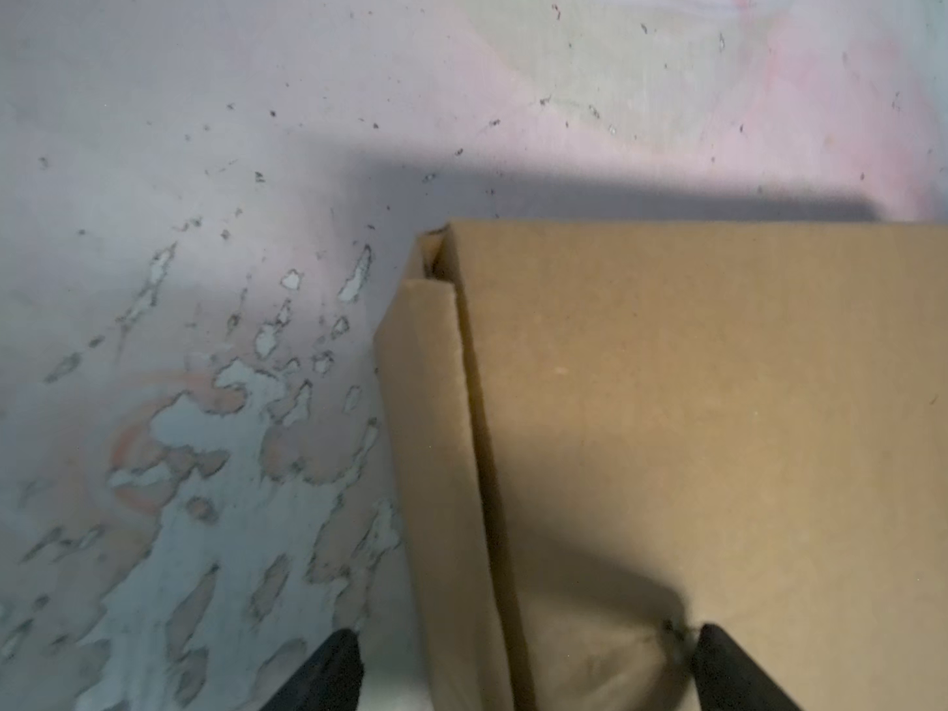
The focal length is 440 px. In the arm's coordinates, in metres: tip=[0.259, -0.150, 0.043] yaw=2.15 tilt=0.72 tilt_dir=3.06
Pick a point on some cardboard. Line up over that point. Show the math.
Cardboard: pixel (727, 423)
Going straight down, the gripper lands at: (517, 647)
Offset right in the image ≈ 0.053 m
Offset up in the image ≈ 0.044 m
Image right, in the arm's axes = (cos(yaw), sin(yaw)) = (cos(2.15), sin(2.15)) = (-0.547, 0.837)
Image up, in the arm's axes = (-sin(yaw), cos(yaw)) = (-0.837, -0.547)
Move = offset right · image right + offset up · image up = 0.053 · (-0.547, 0.837) + 0.044 · (-0.837, -0.547) = (-0.066, 0.020) m
New position = tip + move = (0.259, -0.150) + (-0.066, 0.020) = (0.193, -0.130) m
Length of the move = √((-0.066)² + 0.020²) = 0.069 m
Lined up already (within 0.02 m)? 0.069 ≥ 0.02, so no
